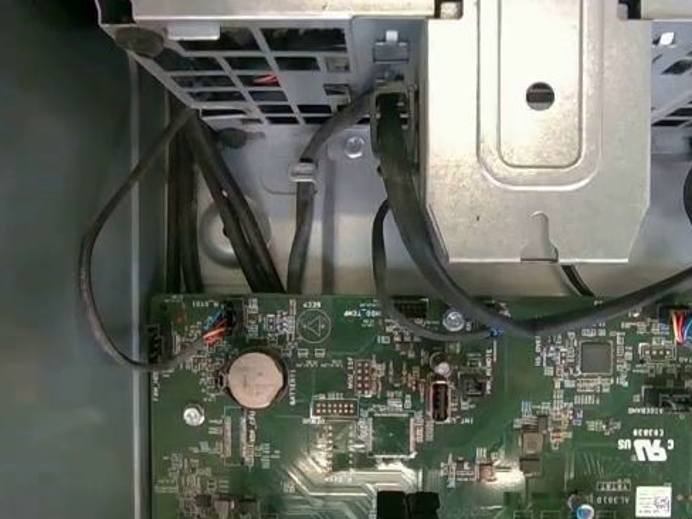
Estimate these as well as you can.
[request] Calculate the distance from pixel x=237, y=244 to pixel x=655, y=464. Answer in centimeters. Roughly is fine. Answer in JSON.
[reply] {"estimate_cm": 17}
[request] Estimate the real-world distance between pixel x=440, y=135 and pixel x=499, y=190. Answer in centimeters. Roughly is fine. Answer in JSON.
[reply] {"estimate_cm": 2}
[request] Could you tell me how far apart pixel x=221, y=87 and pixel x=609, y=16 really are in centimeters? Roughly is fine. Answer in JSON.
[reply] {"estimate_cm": 11}
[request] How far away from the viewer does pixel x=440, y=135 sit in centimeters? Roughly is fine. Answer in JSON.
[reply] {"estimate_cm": 12}
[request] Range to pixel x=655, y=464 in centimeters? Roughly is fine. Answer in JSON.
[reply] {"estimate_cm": 19}
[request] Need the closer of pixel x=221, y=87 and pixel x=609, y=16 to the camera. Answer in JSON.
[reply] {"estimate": "pixel x=609, y=16"}
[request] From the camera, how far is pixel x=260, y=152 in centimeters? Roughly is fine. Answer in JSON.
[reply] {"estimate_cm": 23}
